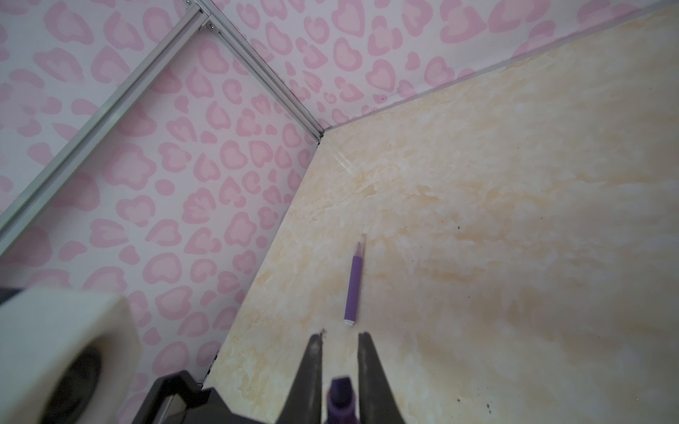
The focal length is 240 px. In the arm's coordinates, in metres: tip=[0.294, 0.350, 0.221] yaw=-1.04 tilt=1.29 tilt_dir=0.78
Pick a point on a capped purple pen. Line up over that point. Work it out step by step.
Capped purple pen: pixel (353, 290)
Going straight down, the gripper lands at: (485, 397)
Error right in the image ≈ -0.133 m
Error up in the image ≈ 0.131 m
Image right, in the arm's axes = (cos(yaw), sin(yaw)) = (cos(-1.04), sin(-1.04)) = (0.506, -0.862)
Image up, in the arm's axes = (-sin(yaw), cos(yaw)) = (0.862, 0.506)
Move = error right · image right + error up · image up = -0.133 · (0.506, -0.862) + 0.131 · (0.862, 0.506) = (0.046, 0.181) m
Target = tip + move = (0.294, 0.350) + (0.046, 0.181) = (0.340, 0.531) m
Distance to move = √(0.046² + 0.181²) = 0.187 m
Already lined up (within 0.02 m)? 0.187 ≥ 0.02, so no
